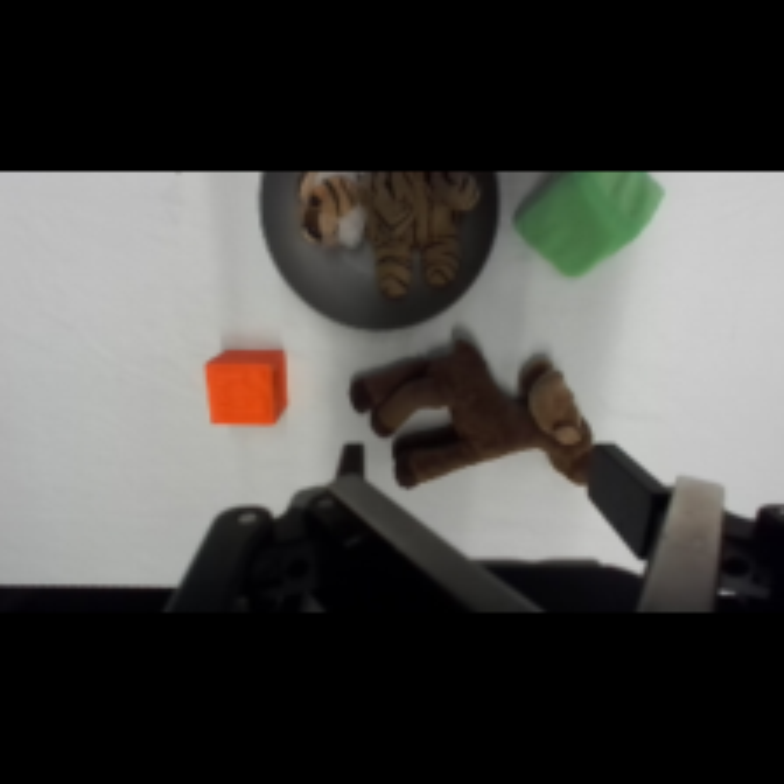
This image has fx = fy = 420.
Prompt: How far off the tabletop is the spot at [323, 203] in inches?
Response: Approx. 1.9 inches.

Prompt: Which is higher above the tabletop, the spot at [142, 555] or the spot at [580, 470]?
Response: The spot at [580, 470].

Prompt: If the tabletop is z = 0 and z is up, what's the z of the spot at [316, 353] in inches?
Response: Approx. 0.0 inches.

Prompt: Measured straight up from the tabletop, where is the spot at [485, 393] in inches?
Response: Approx. 1.4 inches.

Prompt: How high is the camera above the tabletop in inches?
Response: Approx. 15.4 inches.

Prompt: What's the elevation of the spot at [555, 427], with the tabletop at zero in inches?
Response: Approx. 2.0 inches.

